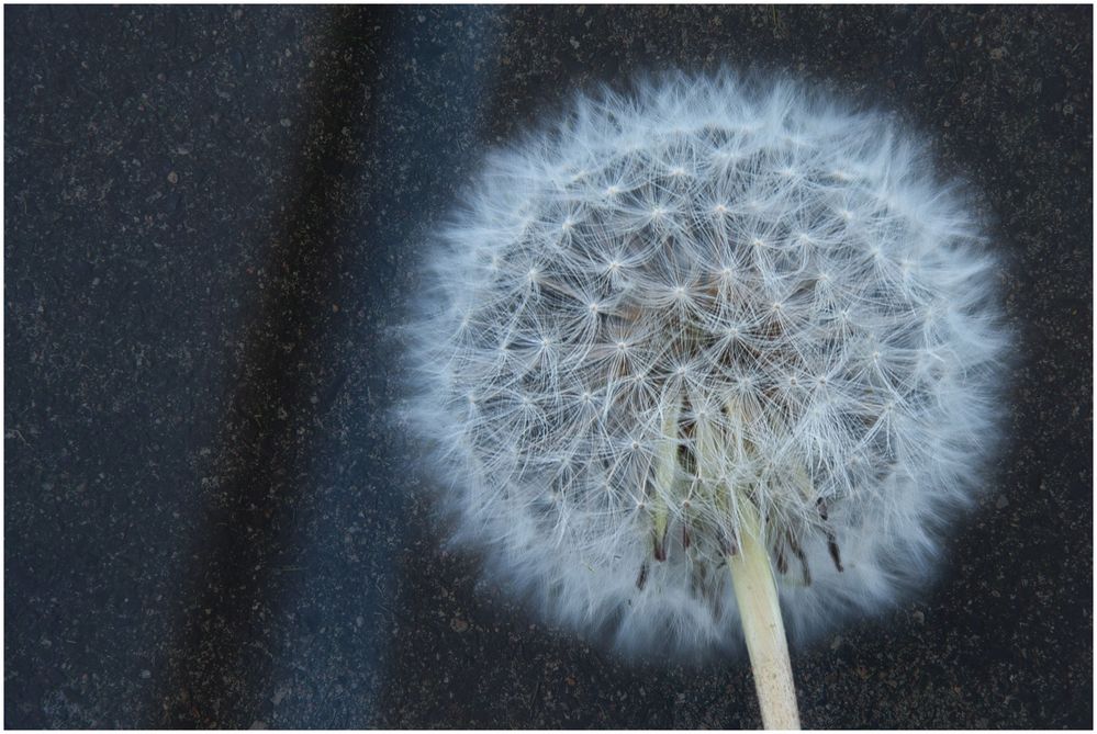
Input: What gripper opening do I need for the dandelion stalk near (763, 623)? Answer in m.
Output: 0.003
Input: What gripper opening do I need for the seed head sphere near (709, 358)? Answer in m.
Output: 0.043
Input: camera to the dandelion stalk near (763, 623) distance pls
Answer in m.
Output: 0.091
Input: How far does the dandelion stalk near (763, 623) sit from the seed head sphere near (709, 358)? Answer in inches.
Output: 0.8
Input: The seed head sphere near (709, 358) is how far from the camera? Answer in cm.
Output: 8.6
